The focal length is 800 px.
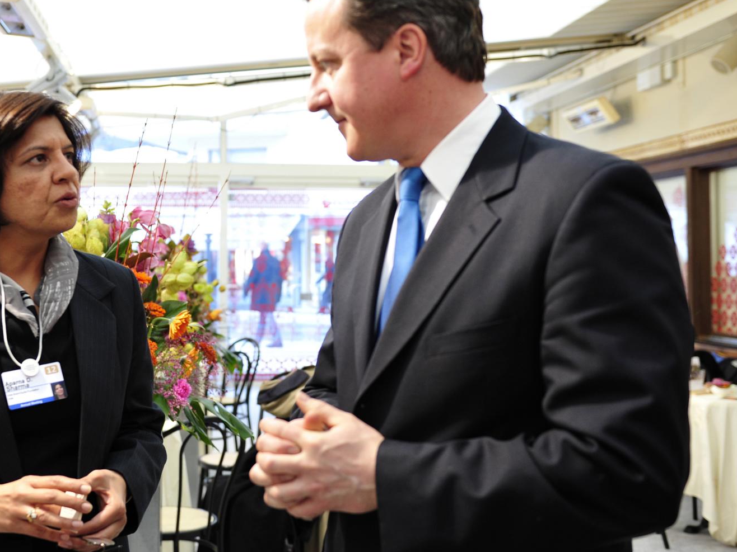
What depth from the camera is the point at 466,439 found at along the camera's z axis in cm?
94

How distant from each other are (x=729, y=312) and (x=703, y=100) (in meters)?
1.98

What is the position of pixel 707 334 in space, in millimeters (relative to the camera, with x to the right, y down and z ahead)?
(3238, 561, 7807)

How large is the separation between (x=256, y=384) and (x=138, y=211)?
900 centimetres

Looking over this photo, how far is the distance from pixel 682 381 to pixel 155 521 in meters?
2.16

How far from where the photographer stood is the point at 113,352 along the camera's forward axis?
169 cm

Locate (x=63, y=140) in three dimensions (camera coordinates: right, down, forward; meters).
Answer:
(-0.67, -0.30, 1.73)

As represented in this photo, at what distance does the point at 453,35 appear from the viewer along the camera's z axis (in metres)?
1.08

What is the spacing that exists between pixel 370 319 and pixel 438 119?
0.94 ft

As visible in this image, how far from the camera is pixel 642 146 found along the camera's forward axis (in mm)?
8437

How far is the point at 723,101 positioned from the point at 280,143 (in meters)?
6.18

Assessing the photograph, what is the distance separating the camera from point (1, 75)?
297 inches

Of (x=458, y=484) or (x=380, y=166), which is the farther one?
(x=380, y=166)

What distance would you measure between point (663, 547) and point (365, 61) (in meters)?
4.79

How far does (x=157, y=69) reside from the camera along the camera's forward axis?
669cm

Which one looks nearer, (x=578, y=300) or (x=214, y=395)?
(x=578, y=300)

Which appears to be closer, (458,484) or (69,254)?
(458,484)

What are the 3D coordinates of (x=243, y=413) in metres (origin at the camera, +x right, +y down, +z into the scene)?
(-1.22, 1.34, 7.83)

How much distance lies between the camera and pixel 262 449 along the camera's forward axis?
0.94m

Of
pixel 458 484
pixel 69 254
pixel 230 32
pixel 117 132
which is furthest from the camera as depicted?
pixel 117 132

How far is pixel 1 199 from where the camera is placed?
165cm

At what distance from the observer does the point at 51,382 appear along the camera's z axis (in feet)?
5.17

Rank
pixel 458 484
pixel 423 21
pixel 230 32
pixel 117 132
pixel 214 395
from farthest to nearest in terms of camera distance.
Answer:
pixel 117 132 > pixel 230 32 > pixel 214 395 > pixel 423 21 > pixel 458 484
